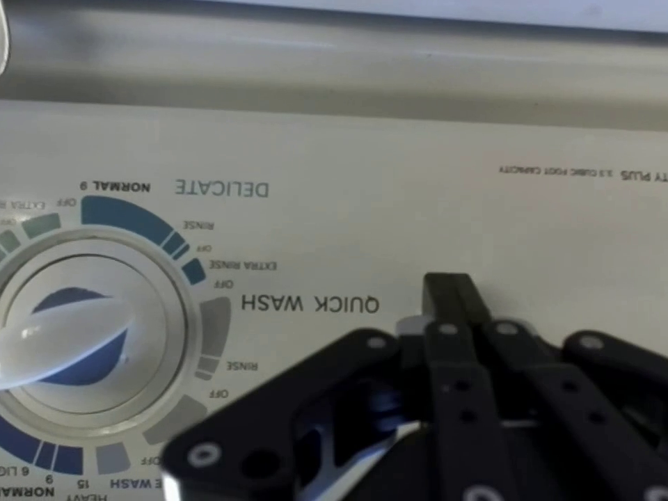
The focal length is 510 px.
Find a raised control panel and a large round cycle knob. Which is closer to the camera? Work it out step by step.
Raised control panel: at (390, 174), depth ≈ 18.4 cm
Large round cycle knob: at (70, 340), depth ≈ 14.1 cm
Comparison: 14.1 < 18.4
Closer: large round cycle knob
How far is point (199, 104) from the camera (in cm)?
20.8
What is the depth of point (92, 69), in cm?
19.9
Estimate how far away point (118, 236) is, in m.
0.174
